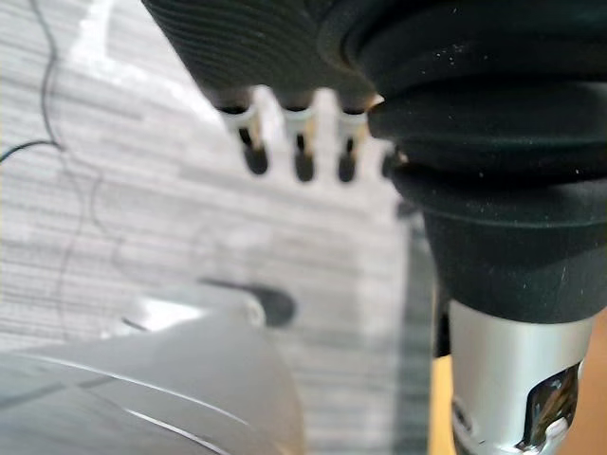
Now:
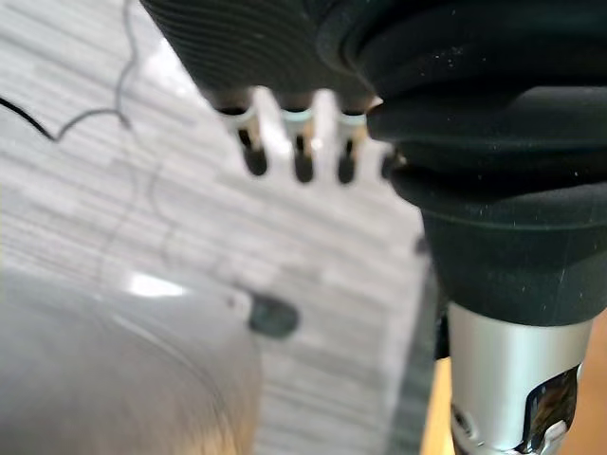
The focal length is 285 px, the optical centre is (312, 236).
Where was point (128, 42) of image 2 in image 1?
[43, 31]
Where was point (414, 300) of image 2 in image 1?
[403, 264]
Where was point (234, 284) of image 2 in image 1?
[223, 283]
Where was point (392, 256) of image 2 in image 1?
[375, 224]
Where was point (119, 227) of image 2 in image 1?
[84, 246]
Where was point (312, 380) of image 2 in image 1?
[318, 359]
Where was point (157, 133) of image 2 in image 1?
[102, 133]
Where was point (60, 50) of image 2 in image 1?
out of view
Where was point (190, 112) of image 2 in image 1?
[133, 103]
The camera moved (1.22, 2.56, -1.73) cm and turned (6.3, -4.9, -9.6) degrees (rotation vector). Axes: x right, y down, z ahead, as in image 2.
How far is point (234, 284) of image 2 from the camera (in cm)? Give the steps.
Match in image 1: (223, 283)
Lens distortion: small
With the camera's turn undone = (223, 283) rotated by (-6.3, 4.9, 9.6) degrees = (238, 301)
Disparity in y = 301 − 284 = 17 px
Pixels from centre = 301 − 236 = 65 px
Depth = (focal length × move down − pixels from centre × move ahead) ÷ disparity = (285 × 2.56 − 65 × (-1.73)) ÷ 17 = (729.6 − (-112.45)) ÷ 17 = 842.05 ÷ 17 = 49.5 cm
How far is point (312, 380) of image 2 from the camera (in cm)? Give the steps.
Match in image 1: (318, 359)
Lens distortion: small
With the camera's turn undone = (318, 359) rotated by (-6.3, 4.9, 9.6) degrees = (319, 400)
Disparity in y = 400 − 380 = 20 px
Pixels from centre = 400 − 236 = 164 px
Depth = (focal length × move down − pixels from centre × move ahead) ÷ disparity = (285 × 2.56 − 164 × (-1.73)) ÷ 20 = (729.6 − (-283.72)) ÷ 20 = 1013.32 ÷ 20 = 50.7 cm
